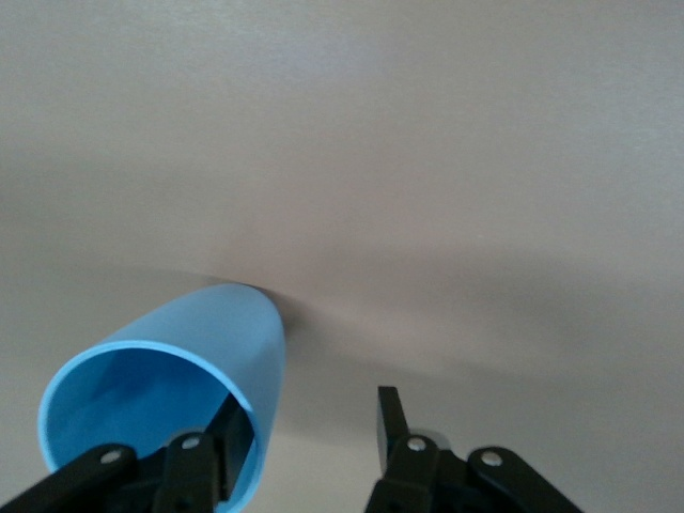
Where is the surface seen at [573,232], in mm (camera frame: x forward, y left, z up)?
(216, -120, 14)

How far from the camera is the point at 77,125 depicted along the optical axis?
0.220 metres

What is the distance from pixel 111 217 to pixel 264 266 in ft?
0.298

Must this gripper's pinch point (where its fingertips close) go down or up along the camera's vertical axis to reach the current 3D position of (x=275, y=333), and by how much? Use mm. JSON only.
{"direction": "up", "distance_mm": 21}

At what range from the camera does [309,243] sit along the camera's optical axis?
228mm

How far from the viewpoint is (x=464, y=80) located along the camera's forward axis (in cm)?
20.1

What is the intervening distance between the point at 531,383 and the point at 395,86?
0.602 ft

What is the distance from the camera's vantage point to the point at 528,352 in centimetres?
23.6

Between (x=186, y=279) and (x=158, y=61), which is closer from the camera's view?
(x=158, y=61)

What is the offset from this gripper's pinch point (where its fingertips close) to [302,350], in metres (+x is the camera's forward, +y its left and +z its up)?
(0.082, 0.014, 0.005)

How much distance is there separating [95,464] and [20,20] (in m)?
0.224

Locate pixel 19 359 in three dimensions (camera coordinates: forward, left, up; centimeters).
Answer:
(26.2, 20.8, -6.5)

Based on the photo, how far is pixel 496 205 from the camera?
215mm

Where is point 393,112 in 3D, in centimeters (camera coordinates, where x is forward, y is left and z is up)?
(20.7, -2.5, 7.3)

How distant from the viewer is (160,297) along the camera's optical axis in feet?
0.798

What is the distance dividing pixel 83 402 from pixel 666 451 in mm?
314

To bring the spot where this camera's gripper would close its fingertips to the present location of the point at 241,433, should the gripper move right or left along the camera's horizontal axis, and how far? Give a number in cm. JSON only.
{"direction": "left", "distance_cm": 2.5}

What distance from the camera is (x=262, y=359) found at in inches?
6.94

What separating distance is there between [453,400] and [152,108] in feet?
0.773

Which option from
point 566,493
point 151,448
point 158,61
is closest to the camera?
point 151,448

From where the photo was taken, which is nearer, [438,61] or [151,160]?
[438,61]

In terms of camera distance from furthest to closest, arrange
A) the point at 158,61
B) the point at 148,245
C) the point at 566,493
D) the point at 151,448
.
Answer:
the point at 566,493 → the point at 148,245 → the point at 158,61 → the point at 151,448

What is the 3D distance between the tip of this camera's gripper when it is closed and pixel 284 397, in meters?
0.100

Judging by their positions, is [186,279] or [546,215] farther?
[186,279]

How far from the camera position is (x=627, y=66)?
7.63 inches

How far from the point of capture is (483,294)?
0.229 meters

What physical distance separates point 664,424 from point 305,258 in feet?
0.765
